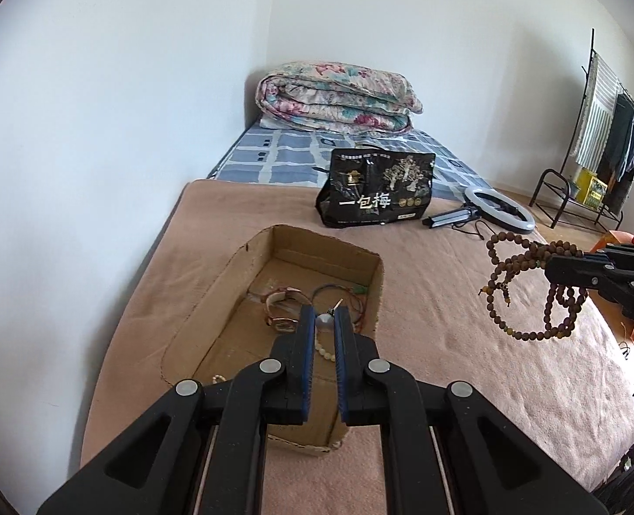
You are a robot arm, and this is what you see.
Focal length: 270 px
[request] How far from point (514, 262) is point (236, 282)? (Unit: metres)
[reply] About 0.29 metres.
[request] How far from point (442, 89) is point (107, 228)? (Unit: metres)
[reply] About 1.85 metres.
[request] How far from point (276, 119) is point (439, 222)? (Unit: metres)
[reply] About 0.84 metres.
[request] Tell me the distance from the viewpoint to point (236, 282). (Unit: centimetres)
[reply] 32 centimetres or so.
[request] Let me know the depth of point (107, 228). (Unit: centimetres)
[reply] Around 28 centimetres.
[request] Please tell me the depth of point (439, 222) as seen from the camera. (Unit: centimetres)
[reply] 54 centimetres.
